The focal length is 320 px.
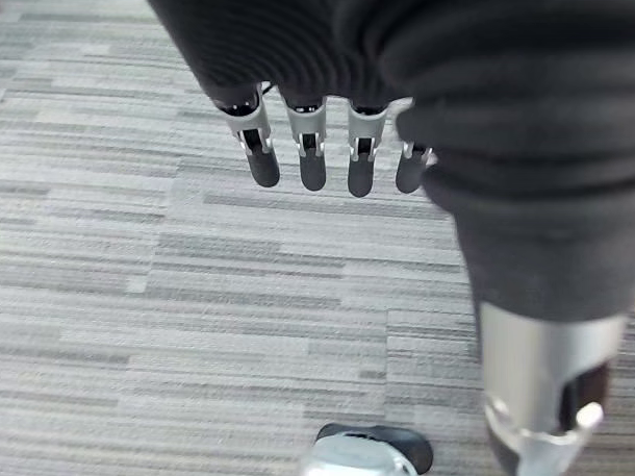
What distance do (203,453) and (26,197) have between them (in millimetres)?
563

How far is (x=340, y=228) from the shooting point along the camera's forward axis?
23.67 inches

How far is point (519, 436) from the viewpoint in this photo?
0.249 feet

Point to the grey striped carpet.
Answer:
[141,279]

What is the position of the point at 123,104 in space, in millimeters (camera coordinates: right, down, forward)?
(-403, -275, 709)

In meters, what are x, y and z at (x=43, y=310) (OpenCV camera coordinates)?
(-0.454, 0.122, 0.546)

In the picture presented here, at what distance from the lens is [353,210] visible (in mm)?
615

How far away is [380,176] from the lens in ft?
2.108

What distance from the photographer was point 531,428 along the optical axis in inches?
2.88

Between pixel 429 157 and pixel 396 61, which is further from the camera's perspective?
pixel 429 157

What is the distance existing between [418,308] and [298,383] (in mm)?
233

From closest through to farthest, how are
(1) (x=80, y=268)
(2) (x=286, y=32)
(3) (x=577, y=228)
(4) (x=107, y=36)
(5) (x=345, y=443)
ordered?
(3) (x=577, y=228) < (2) (x=286, y=32) < (5) (x=345, y=443) < (1) (x=80, y=268) < (4) (x=107, y=36)

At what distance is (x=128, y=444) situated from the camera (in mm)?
473

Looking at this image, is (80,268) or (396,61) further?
(80,268)

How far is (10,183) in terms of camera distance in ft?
2.084

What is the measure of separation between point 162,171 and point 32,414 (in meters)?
0.446

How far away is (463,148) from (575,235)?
0.024 metres

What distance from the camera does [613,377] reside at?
51.0cm
